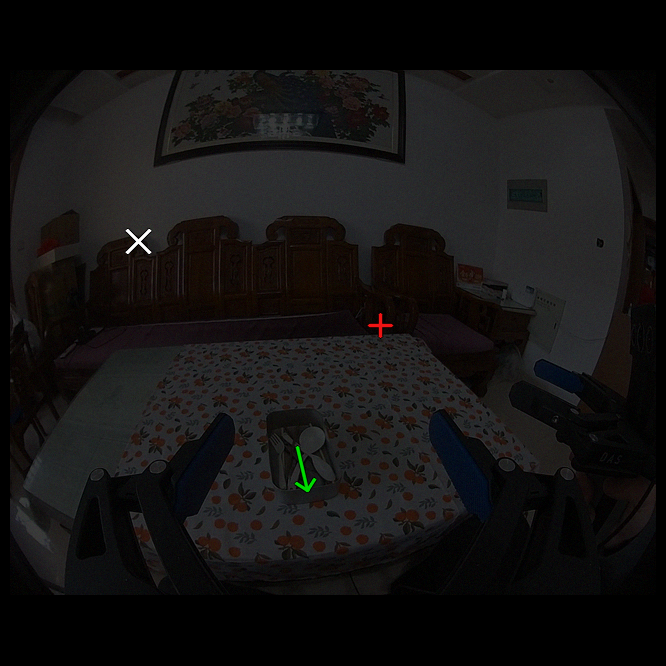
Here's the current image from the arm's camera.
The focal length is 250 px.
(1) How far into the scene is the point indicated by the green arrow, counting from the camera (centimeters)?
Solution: 36
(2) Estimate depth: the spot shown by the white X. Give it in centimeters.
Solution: 124
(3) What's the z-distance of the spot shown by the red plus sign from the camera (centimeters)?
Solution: 126
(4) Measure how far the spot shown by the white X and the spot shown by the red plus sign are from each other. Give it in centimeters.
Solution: 174
